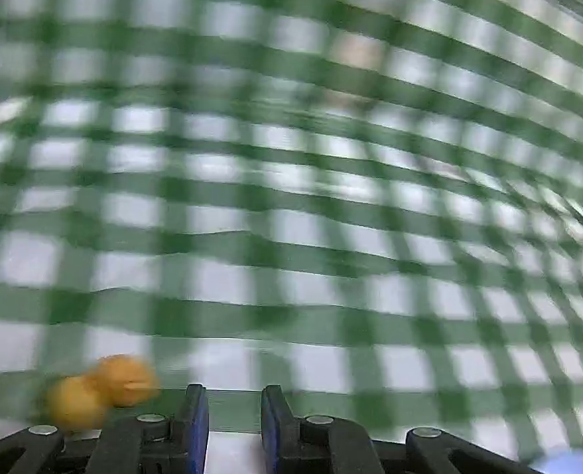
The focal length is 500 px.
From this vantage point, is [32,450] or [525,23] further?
[525,23]

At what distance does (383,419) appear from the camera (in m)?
0.281

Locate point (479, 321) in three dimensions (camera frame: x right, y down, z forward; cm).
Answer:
(14.9, 6.4, 36.5)

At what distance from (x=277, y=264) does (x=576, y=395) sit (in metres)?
0.275

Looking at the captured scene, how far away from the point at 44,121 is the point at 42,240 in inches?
5.53

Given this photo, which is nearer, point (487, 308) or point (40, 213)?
point (40, 213)

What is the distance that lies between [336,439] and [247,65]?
1.251 ft

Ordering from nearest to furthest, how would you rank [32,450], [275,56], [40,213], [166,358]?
[32,450] < [166,358] < [40,213] < [275,56]

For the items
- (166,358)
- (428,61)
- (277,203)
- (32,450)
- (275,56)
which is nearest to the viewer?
(32,450)

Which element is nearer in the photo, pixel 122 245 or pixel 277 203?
pixel 122 245

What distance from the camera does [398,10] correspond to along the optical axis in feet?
1.376

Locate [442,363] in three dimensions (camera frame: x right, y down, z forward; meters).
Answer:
(0.106, 0.085, 0.324)

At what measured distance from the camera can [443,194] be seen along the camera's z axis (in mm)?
462

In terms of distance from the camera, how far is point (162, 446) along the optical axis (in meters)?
0.095

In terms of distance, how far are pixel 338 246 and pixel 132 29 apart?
24.4 centimetres

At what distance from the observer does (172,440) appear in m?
0.099

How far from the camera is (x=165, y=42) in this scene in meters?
0.387

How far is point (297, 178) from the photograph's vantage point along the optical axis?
0.405 meters

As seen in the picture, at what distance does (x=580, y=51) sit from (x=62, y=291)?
1.904 feet

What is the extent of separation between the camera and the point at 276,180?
394 millimetres

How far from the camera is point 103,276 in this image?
27.4 cm

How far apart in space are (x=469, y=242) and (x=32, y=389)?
371mm

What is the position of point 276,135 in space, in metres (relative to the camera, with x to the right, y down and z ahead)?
(-0.012, -0.092, 0.439)
